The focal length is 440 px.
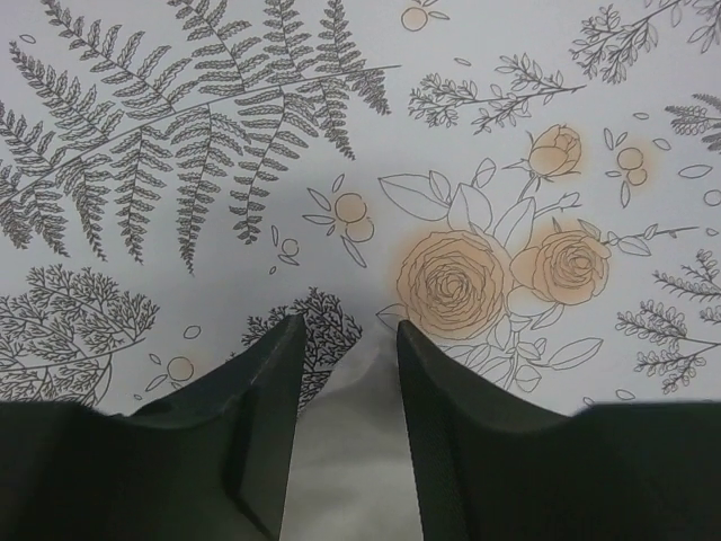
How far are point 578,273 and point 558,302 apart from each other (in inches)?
0.48

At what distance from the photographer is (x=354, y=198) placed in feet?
0.493

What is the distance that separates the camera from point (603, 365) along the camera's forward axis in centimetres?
15.5

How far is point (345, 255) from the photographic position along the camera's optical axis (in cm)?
15.1

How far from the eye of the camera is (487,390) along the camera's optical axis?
0.085 metres

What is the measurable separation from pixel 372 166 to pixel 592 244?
8.1cm

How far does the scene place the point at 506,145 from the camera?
0.490 feet

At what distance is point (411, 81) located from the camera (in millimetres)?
148

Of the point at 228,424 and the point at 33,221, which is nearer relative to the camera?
the point at 228,424

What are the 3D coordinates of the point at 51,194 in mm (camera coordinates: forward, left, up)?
(149, 103, 27)

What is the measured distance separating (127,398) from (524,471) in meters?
0.147

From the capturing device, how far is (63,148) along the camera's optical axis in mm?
148

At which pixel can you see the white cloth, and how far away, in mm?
(344, 452), 156 mm

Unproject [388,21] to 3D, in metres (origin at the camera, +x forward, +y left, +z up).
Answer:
(0.146, -0.012, 0.084)

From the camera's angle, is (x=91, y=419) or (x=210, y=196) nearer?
(x=91, y=419)

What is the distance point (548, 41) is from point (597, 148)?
0.040 metres

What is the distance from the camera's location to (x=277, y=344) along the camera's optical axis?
11.4 centimetres
